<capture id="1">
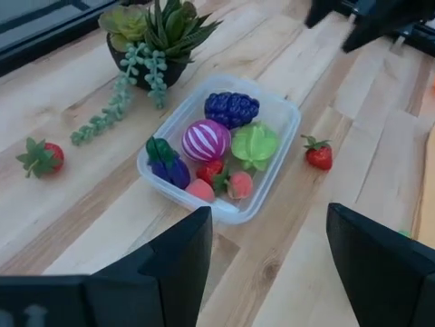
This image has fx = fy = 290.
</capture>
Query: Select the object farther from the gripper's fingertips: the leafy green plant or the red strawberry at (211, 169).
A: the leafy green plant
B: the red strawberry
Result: A
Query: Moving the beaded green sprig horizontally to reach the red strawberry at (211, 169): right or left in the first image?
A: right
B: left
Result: A
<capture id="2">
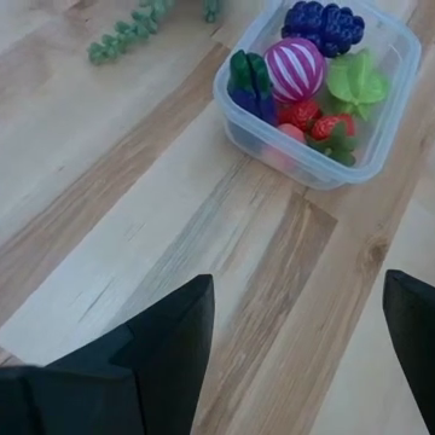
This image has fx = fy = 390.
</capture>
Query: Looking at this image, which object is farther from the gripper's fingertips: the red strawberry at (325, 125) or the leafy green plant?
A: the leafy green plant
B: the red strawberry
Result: A
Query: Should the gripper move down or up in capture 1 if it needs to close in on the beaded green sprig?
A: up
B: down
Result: A
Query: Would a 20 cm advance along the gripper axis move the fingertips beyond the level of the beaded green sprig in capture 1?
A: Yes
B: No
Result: B
